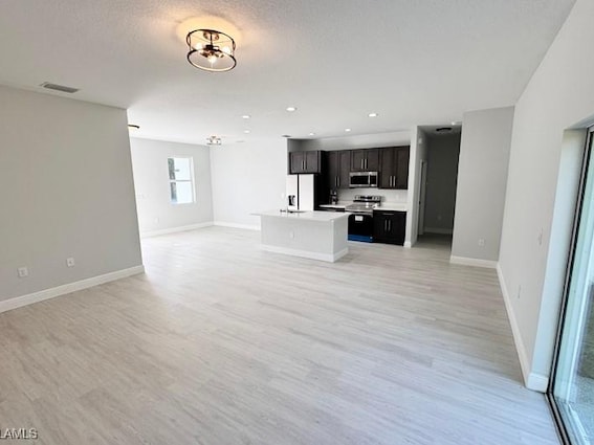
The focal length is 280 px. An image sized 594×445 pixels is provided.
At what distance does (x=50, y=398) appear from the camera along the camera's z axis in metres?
1.98

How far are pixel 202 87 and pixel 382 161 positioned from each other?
15.0 feet

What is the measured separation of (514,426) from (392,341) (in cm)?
101

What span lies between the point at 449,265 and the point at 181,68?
16.0 feet

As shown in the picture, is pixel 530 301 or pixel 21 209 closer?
pixel 530 301

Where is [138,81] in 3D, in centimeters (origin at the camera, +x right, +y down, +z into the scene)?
(-172, -154, 305)

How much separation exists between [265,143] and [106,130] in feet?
14.5

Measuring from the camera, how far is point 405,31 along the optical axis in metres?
2.01

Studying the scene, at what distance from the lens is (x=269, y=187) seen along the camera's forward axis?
8086mm

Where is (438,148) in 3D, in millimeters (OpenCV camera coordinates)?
(3790, -1990, 7349)

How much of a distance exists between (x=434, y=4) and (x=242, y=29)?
1.28 m

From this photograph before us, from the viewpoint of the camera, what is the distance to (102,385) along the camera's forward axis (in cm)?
209

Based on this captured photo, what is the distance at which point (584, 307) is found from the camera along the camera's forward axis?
1677 mm

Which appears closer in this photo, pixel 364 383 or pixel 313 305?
pixel 364 383

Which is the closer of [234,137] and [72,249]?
[72,249]

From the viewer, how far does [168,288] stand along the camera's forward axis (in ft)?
13.0

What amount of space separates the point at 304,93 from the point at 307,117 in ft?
4.64

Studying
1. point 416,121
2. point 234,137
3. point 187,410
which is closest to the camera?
point 187,410

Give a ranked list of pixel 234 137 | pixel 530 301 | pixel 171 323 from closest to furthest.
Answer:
pixel 530 301 < pixel 171 323 < pixel 234 137

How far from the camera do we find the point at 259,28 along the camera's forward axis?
2.00 metres

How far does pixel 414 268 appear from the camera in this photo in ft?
15.3

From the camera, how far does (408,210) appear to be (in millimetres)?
6015

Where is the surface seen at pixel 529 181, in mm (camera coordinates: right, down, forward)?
(2205, -388, 2587)
